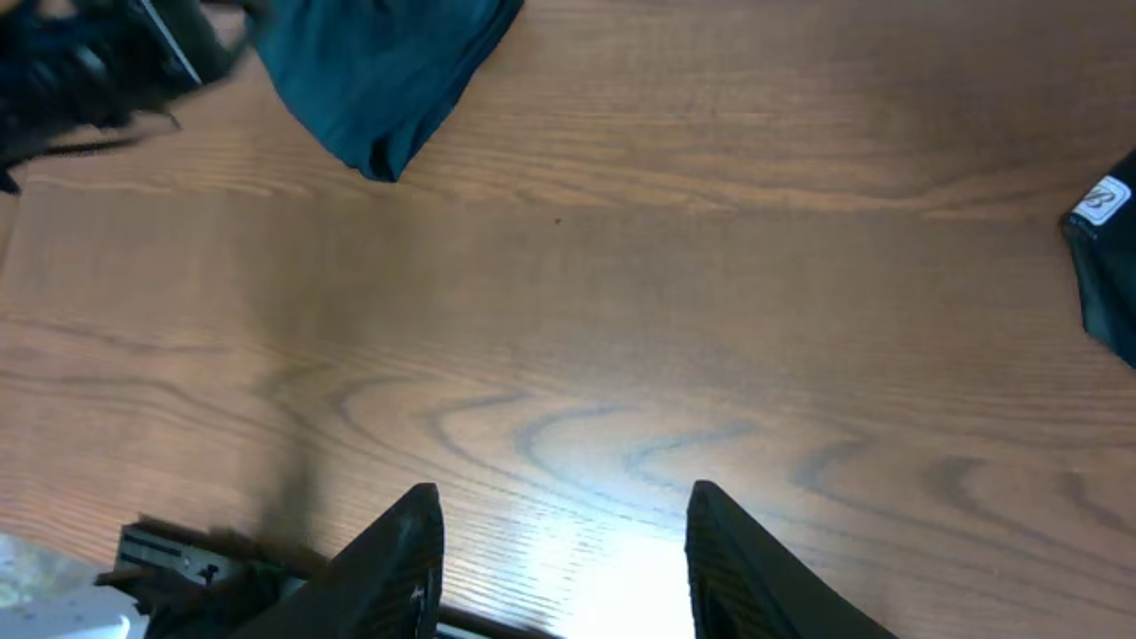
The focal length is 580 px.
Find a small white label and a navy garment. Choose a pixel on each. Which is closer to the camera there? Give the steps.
Small white label: at (1110, 194), depth ≈ 40.7 cm
Navy garment: at (373, 61), depth ≈ 61.0 cm
Compare the depths: 40.7 < 61.0
Closer to the camera: small white label
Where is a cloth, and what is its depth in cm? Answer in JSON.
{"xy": [1097, 228], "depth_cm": 40.5}
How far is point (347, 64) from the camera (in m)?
0.617
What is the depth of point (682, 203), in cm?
50.9
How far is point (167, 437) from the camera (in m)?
0.655
